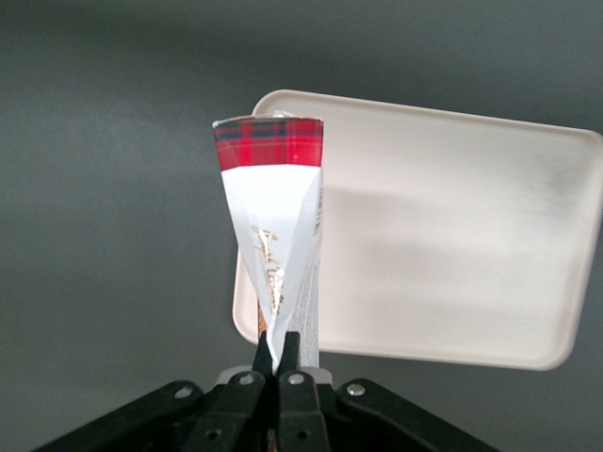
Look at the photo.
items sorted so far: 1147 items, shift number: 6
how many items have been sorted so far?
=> 1147 items have been sorted so far.
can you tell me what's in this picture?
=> a black gripper is holding a white package with a red plaid band, with a pale rectangular tray behind it on a dark grey-green surface.
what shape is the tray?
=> it's a rectangle with rounded corners.
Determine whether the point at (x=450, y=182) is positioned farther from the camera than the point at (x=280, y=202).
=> yes
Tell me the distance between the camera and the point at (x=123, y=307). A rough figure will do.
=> The point at (x=123, y=307) sits 39 centimeters from the camera.
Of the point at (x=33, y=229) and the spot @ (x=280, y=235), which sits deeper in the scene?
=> Of the point at (x=33, y=229) and the spot @ (x=280, y=235), the more remote from the camera is the point at (x=33, y=229).
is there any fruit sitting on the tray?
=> no, there's no fruit on it.
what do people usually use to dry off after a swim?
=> a towel
